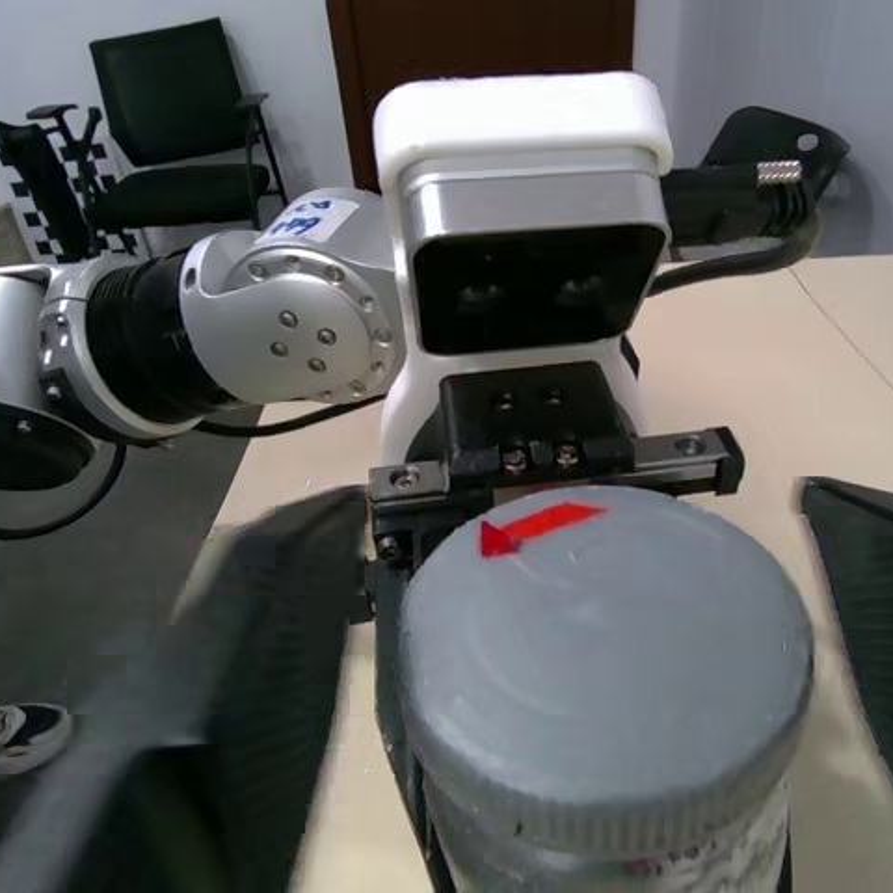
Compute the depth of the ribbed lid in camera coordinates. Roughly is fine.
7cm
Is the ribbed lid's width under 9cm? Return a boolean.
true
